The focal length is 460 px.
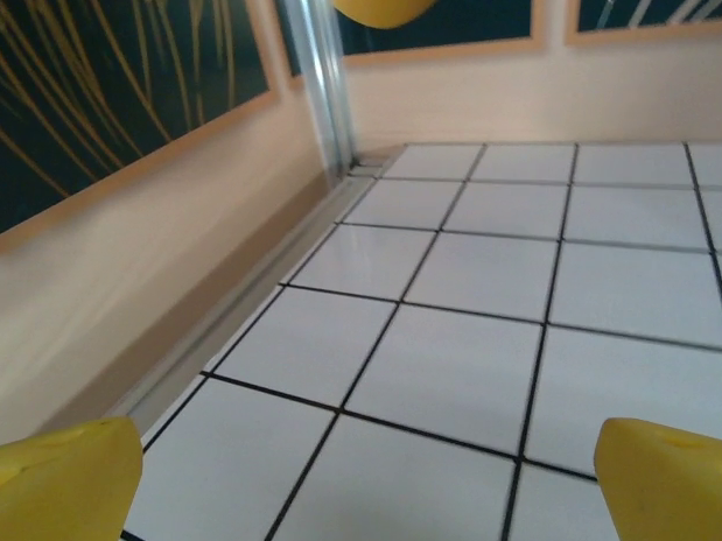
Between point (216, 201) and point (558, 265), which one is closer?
point (558, 265)

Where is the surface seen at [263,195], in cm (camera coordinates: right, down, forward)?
(-10.8, -8.2, 50.7)

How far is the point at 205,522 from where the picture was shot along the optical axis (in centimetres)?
22.2

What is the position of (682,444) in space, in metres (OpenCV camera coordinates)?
(0.054, 0.029, 0.077)

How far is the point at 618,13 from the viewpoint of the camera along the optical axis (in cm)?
42.7

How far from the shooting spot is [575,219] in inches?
15.17

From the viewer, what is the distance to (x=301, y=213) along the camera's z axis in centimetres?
57.8

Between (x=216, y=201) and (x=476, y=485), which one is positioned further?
(x=216, y=201)

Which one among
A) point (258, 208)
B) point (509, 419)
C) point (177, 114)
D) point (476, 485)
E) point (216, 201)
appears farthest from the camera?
point (258, 208)

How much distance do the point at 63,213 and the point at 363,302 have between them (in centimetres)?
21.9

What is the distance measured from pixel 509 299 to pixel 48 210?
0.319 meters

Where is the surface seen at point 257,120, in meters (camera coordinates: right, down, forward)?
(-0.110, -0.158, 0.486)

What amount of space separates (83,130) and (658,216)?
17.39 inches

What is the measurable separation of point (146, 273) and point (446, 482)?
0.291 m

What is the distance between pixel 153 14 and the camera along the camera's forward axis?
36.4cm

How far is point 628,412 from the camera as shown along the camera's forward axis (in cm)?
23.3

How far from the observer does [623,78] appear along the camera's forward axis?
455 mm

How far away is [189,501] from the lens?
0.766 ft

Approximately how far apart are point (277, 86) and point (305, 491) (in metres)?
0.425

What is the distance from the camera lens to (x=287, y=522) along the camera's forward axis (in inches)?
8.48

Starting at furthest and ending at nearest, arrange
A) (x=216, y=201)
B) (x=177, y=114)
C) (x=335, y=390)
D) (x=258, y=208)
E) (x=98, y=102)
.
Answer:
(x=258, y=208) → (x=216, y=201) → (x=177, y=114) → (x=98, y=102) → (x=335, y=390)

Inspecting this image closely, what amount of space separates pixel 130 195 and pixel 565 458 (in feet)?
1.142

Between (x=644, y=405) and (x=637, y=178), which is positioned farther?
(x=637, y=178)
